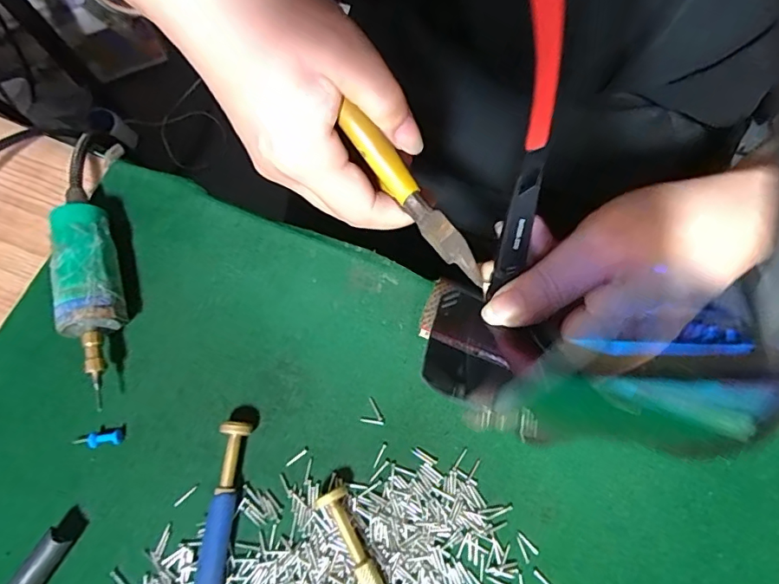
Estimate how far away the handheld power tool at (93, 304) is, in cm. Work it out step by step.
Edges: (81, 201), (101, 408)
True size parallel to the image plane ≈ 10.4 cm
Apparent size = √((101 − 81)² + (408 − 201)²) = 208 px
Focal length ≈ 500 px
Distance = focal length × true size ÷ apparent size = 500 × 10.4 ÷ 208 = 25.0 cm
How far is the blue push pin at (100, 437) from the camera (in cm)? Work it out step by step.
Edges: (74, 441), (126, 434)
True size parallel to the image plane ≈ 2.5 cm
Apparent size = √((126 − 74)² + (441 − 434)²) = 52 px
Distance = focal length × true size ÷ apparent size = 500 × 2.5 ÷ 52 = 24.0 cm
